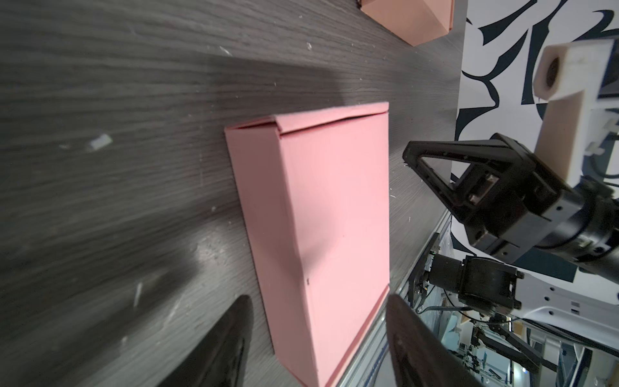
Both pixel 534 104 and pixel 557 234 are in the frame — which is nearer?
pixel 557 234

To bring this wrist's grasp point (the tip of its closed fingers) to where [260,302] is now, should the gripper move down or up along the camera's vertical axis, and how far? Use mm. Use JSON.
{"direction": "down", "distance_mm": 20}

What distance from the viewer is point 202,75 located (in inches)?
3.79

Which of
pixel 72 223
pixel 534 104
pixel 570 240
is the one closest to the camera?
pixel 72 223

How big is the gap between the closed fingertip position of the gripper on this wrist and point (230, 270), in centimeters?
5.4

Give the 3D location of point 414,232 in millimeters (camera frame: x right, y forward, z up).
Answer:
(177, 397, -82)

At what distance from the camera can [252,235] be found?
4.72 inches

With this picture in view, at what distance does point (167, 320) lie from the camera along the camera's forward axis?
0.098 meters

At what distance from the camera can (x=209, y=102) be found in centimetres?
9.9

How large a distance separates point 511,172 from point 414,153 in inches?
2.78

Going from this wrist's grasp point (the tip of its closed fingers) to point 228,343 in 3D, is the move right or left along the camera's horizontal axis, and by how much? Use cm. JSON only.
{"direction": "left", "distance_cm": 2.9}

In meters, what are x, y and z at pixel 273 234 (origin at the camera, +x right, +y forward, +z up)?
(-0.021, 0.106, -0.023)

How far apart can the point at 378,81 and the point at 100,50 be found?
208 millimetres

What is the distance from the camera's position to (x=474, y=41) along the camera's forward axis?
1.876ft

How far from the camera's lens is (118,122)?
77 millimetres

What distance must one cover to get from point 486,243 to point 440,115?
13.27 inches

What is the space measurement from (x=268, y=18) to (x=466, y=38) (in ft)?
2.262

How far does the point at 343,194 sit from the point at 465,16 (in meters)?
0.634

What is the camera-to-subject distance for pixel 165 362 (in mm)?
99

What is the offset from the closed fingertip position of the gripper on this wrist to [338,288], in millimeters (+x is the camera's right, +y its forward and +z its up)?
(13, 34, -6)

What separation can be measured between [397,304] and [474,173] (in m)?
0.157

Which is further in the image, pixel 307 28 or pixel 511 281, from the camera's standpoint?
pixel 511 281

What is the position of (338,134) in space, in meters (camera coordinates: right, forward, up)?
(0.011, 0.112, 0.024)

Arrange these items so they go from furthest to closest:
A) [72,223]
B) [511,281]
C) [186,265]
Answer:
1. [511,281]
2. [186,265]
3. [72,223]

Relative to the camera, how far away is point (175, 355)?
0.102m

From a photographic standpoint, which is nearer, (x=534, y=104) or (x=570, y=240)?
(x=570, y=240)

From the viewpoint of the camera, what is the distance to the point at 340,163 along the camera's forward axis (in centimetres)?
11.6
